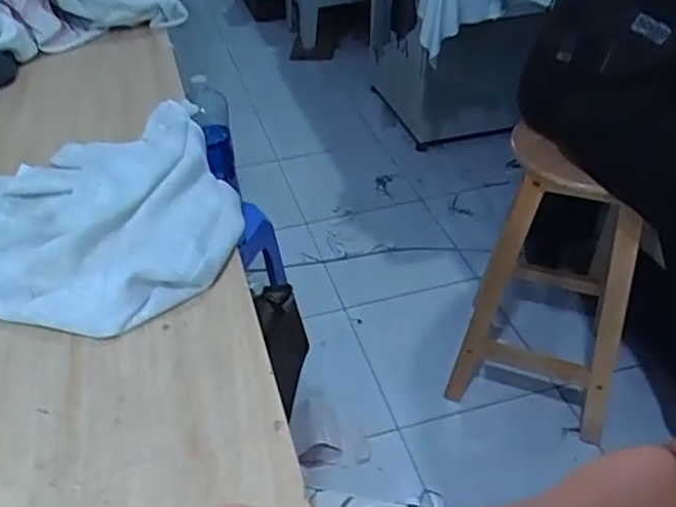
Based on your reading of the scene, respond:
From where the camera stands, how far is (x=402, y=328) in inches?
64.06

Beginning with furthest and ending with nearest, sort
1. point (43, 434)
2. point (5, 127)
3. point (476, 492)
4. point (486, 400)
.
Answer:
point (486, 400) > point (476, 492) > point (5, 127) > point (43, 434)

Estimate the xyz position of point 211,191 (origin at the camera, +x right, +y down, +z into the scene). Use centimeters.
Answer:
(-15.6, -7.6, 75.6)

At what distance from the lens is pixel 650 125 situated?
3.289 ft

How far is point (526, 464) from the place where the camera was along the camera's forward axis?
1.357 metres

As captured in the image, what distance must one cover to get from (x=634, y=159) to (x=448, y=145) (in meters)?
1.163

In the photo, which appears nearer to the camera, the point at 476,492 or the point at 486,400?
the point at 476,492

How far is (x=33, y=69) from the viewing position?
3.395 feet

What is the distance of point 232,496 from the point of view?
0.485 meters

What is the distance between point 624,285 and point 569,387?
1.187ft

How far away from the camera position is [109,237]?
67.8 cm

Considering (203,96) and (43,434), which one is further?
(203,96)

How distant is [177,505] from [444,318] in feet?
4.022

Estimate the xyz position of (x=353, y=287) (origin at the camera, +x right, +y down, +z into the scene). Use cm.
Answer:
(4.1, 9.5, 172.3)

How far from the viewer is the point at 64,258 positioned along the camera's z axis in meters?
0.643

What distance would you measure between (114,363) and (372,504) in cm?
27.3

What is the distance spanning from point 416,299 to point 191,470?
4.111 ft

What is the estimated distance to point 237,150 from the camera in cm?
203.4

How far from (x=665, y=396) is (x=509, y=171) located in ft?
2.817

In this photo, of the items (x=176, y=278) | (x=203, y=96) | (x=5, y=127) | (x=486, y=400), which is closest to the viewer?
(x=176, y=278)

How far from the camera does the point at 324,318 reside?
1.637 meters

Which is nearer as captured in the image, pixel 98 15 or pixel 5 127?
pixel 5 127

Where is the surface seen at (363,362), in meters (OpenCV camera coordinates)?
(0.063, 0.271, 1.548)
